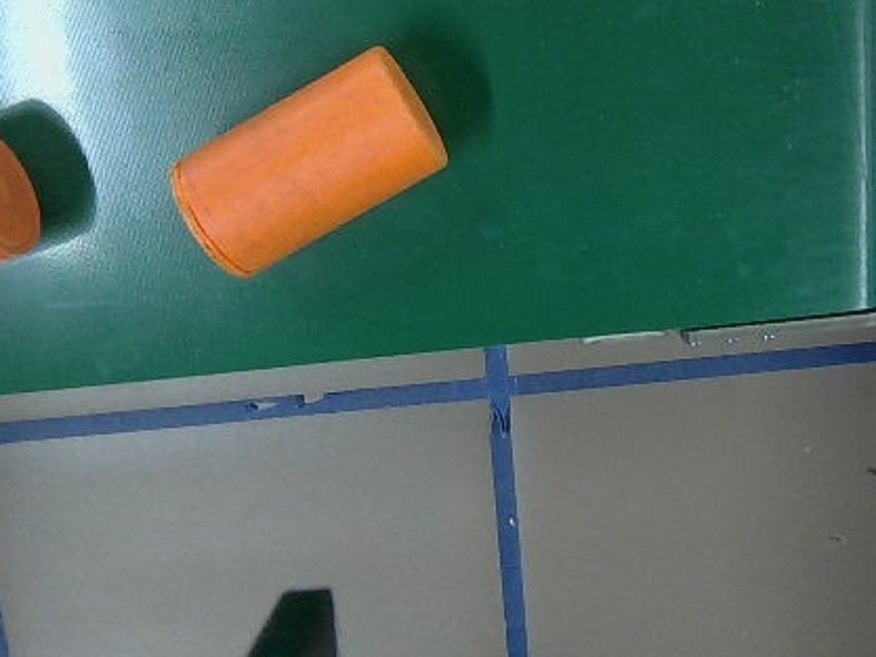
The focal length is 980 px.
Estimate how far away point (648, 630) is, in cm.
48.5
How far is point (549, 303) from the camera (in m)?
0.366
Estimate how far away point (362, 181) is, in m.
0.326
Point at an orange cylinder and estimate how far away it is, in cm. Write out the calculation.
Pixel: (332, 150)
Edge pixels: (191, 231), (419, 101)
Size in pixels = √((419 − 191)² + (231 − 101)²) = 262 px
True size ≈ 8.8 cm
Depth = focal length × true size / size in pixels = 980 × 8.8 / 262 = 32.9 cm
